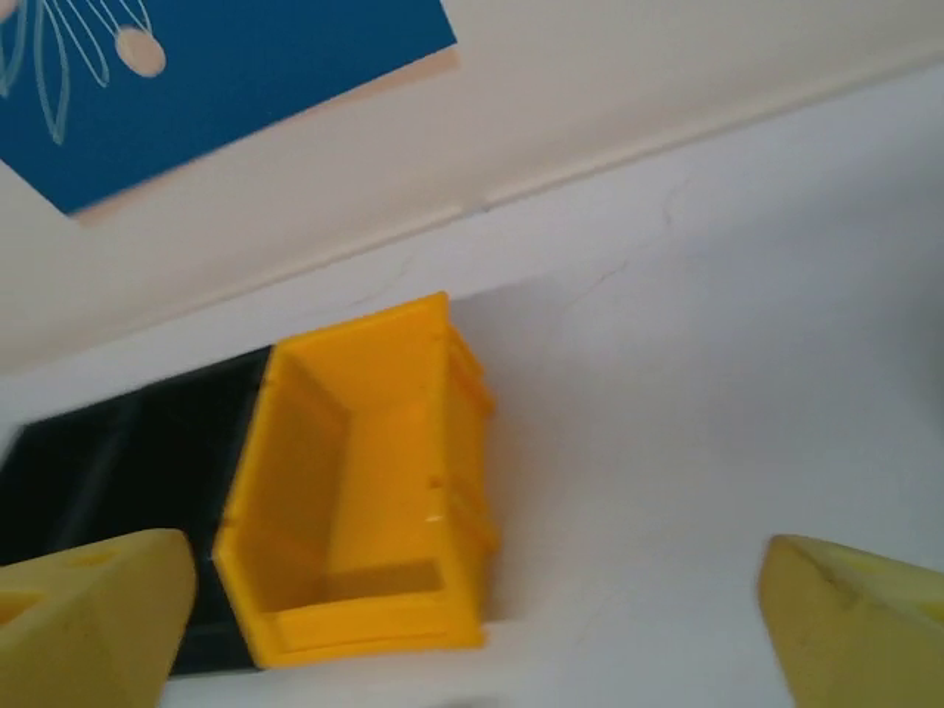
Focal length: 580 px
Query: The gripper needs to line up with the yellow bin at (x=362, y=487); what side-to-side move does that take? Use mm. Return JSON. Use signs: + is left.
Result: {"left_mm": 71}
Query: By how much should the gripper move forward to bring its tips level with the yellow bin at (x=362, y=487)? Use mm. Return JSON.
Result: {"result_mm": 220}
